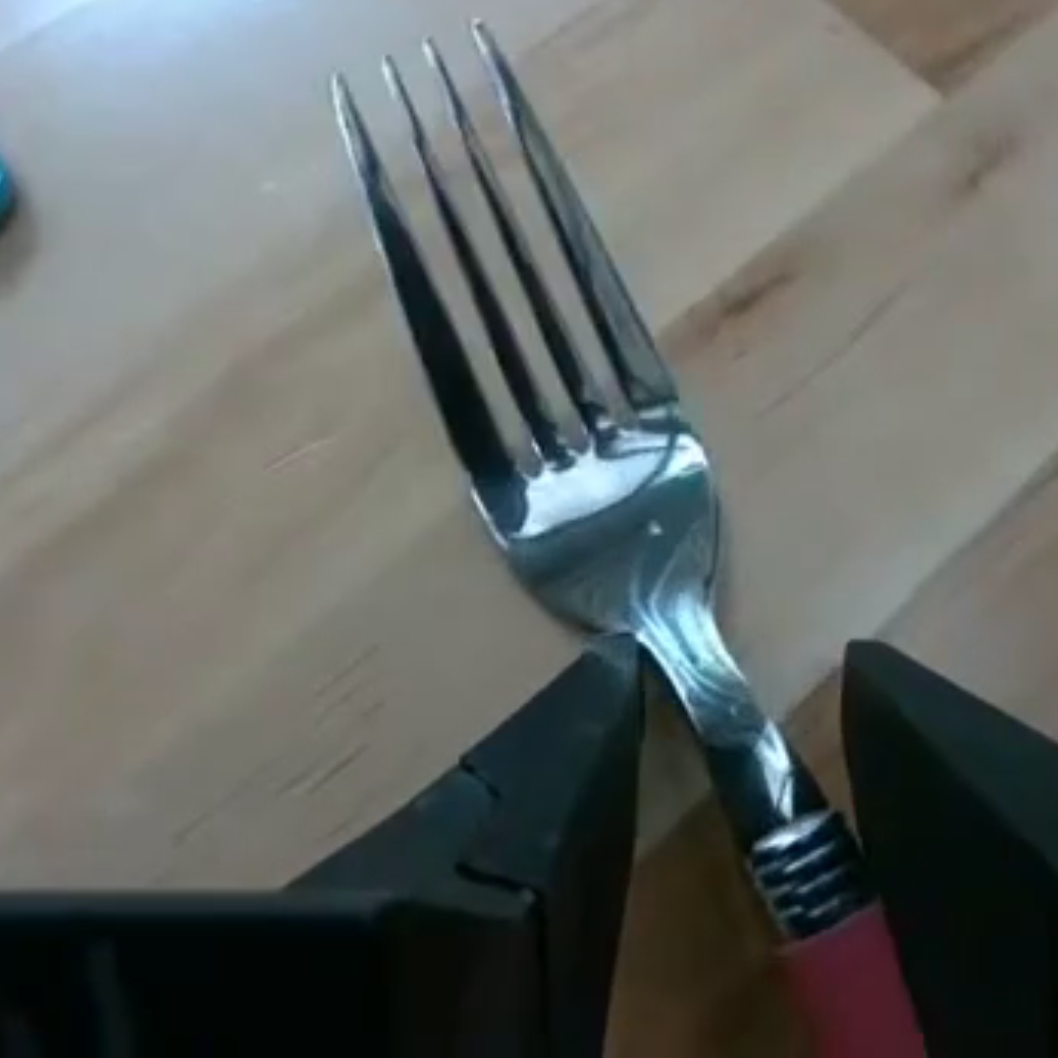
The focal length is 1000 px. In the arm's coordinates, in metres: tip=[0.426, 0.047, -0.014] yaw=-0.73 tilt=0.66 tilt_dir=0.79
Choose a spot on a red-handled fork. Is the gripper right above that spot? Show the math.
Red-handled fork: at (591, 481)
Going straight down, the gripper lands at: (752, 688)
Offset right in the picture ~ -0.018 m
Offset up in the picture ~ 0.022 m
Picture right, in the arm's axes = (cos(yaw), sin(yaw)) = (cos(-0.73), sin(-0.73)) = (0.745, -0.667)
Picture up, in the arm's axes = (-sin(yaw), cos(yaw)) = (0.667, 0.745)
Move = offset right * picture right + offset up * picture up = -0.018 * (0.745, -0.667) + 0.022 * (0.667, 0.745) = (0.001, 0.028) m
Goal = tip + move = (0.426, 0.047) + (0.001, 0.028) = (0.427, 0.075) m
Length of the move = sqrt(0.001**2 + 0.028**2) = 0.028 m
Lined up (within 0.02 m)? 0.028 >= 0.02, so no
